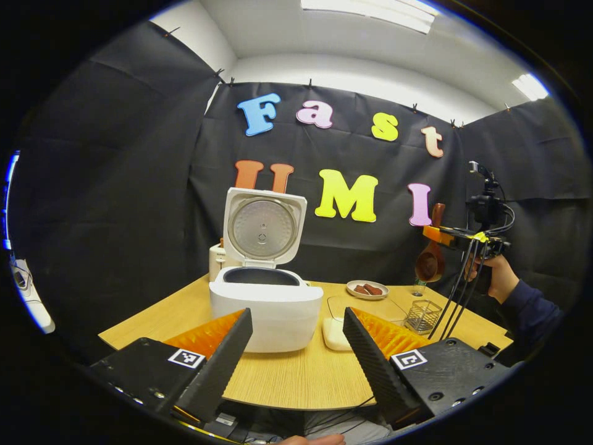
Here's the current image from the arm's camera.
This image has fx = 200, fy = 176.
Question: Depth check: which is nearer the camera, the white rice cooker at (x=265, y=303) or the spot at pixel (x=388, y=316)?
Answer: The white rice cooker at (x=265, y=303)

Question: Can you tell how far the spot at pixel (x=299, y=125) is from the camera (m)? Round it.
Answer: Approx. 1.02 metres

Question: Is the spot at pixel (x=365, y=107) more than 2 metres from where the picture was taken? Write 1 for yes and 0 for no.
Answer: 0

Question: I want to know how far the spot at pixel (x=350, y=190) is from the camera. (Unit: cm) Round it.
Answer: Approx. 104 centimetres

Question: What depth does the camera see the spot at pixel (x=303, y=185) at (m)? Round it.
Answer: Approx. 1.03 metres

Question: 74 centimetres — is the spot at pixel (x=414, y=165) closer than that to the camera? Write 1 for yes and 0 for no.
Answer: 0

